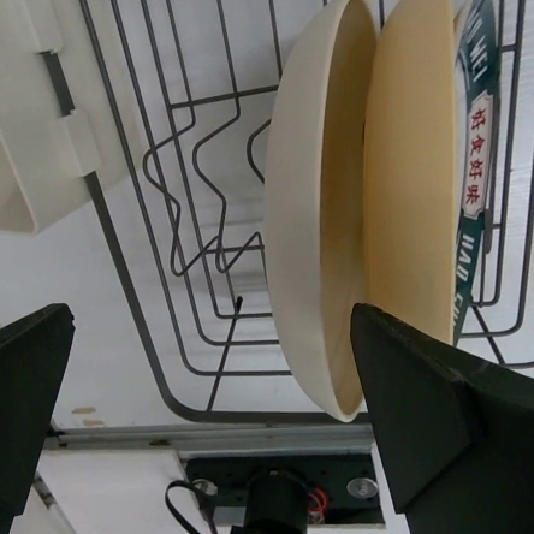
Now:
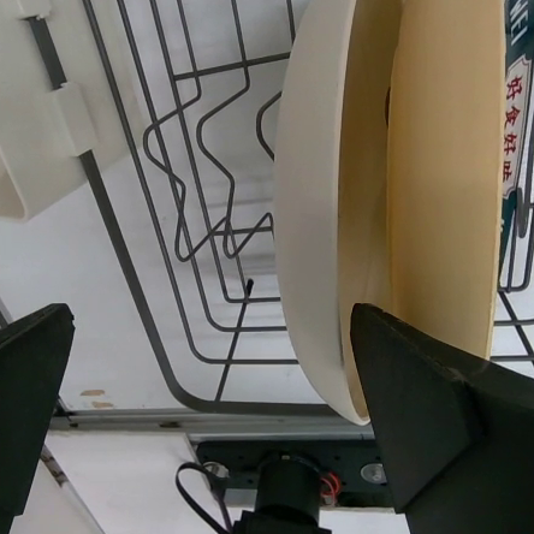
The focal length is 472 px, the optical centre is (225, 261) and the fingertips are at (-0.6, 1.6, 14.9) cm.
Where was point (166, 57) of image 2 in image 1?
[163, 87]
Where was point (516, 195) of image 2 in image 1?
[484, 216]
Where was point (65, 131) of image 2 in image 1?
[72, 154]
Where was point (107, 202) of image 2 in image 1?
[108, 219]
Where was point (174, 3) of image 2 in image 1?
[172, 39]
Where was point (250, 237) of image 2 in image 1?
[240, 255]
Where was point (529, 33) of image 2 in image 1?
[489, 71]
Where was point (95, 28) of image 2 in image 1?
[101, 61]
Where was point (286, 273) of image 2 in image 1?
[277, 282]
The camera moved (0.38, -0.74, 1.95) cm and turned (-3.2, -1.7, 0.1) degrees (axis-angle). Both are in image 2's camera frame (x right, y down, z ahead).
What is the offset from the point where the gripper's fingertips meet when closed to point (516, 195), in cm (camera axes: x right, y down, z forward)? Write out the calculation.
In image 1: (484, 216)
Lens distortion: small, but there's too little parallax to triangulate reliably
Depth ≈ 28.0 cm
Right of the camera ≈ 17.4 cm
Down from the camera ≈ -4.0 cm
From the fingertips = (right, down, depth) − fingertips = (17.4, -4.0, 28.0) − (-0.6, 1.6, 14.9) = (18.0, -5.6, 13.1) cm
Between the fingers? no
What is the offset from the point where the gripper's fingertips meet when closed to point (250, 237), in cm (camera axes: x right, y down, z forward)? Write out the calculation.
In image 1: (240, 255)
Lens distortion: small
With the camera's turn undone = (240, 255) rotated by (3.2, 1.7, -0.1) degrees = (254, 229)
Disparity in y = 229 − 237 = -8 px, too small to triangulate
Depth ≈ 35.0 cm
Right of the camera = (x − centre x) × depth / focal length = (250 − 225) × 35.0 / 472 = 1.9 cm
Down from the camera = (y − centre y) × depth / focal length = (237 − 261) × 35.0 / 472 = -1.8 cm
From the fingertips = (right, down, depth) − fingertips = (1.9, -1.8, 35.0) − (-0.6, 1.6, 14.9) = (2.5, -3.4, 20.1) cm
Between the fingers? no
